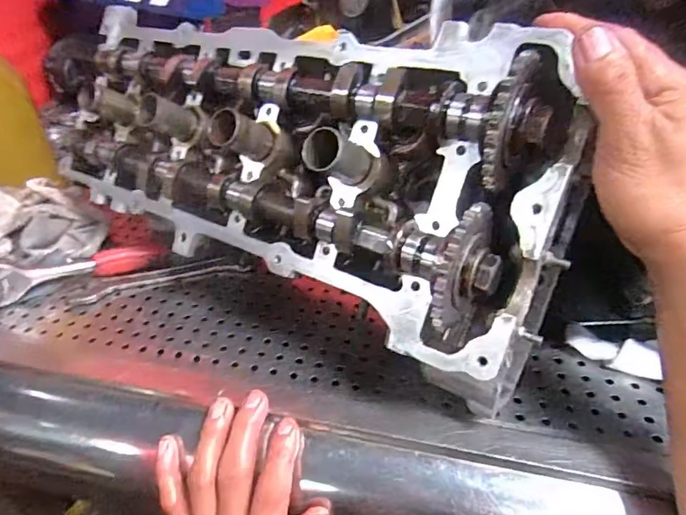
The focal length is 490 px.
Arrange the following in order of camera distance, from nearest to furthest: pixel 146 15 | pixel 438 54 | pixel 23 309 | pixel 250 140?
pixel 438 54 → pixel 250 140 → pixel 23 309 → pixel 146 15

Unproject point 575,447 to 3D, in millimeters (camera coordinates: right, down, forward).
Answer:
(147, 122, 323)

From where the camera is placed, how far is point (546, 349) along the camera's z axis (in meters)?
0.40

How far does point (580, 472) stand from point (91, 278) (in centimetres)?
43.5

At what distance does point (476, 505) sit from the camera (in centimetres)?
31.1

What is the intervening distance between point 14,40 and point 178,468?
0.78 metres

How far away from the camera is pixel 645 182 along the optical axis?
25.1cm

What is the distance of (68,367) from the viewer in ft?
1.24

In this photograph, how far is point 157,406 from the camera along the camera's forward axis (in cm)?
35.2

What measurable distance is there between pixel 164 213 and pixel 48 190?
201 mm

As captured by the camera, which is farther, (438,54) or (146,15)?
(146,15)

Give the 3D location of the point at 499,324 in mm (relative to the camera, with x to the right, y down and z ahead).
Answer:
(86, 38, 278)

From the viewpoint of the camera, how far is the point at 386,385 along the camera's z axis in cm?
36.7

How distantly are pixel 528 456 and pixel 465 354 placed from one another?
9.0 centimetres

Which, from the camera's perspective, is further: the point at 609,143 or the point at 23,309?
the point at 23,309

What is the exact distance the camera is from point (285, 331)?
414mm

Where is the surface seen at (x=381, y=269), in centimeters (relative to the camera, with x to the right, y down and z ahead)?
(2.3, 0.8, 30.6)

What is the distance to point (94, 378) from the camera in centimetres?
36.8

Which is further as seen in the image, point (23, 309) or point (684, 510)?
point (23, 309)

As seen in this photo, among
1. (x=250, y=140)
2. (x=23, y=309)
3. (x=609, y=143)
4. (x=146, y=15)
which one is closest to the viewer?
(x=609, y=143)

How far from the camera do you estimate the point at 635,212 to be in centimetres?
26.0

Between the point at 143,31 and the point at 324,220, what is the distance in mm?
290

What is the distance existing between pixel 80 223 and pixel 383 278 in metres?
0.39
